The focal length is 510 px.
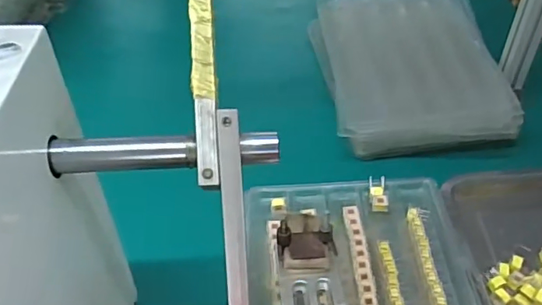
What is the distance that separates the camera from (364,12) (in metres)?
0.761

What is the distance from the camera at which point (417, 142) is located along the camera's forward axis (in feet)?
2.011

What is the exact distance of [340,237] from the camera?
1.705ft

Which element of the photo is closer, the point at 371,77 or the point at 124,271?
the point at 124,271

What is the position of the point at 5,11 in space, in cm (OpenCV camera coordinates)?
(-34.8, -18.6, 74.7)

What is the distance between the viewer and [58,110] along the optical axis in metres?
0.327

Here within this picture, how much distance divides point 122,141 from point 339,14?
0.536 metres

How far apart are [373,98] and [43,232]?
415 millimetres

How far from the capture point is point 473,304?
0.441 meters

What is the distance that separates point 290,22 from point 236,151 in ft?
1.910

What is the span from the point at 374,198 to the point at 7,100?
359mm

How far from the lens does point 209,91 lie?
1.023 feet

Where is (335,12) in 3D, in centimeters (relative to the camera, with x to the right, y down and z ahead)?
(9.9, -21.0, 78.1)

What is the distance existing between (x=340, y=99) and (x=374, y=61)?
2.86 inches

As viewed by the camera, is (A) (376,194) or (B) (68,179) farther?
(A) (376,194)

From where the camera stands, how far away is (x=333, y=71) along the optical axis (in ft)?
2.268

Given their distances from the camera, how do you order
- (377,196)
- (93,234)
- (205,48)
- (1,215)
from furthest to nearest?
(377,196)
(93,234)
(205,48)
(1,215)

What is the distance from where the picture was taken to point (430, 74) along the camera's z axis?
62.0 cm

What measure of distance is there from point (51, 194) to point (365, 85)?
420 millimetres

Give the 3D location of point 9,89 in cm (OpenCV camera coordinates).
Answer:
(-12.4, -2.9, 26.6)

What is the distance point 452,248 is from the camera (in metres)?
0.485

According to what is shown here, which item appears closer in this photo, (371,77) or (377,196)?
(377,196)

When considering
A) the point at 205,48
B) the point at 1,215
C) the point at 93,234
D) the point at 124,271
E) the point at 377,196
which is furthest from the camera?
the point at 377,196
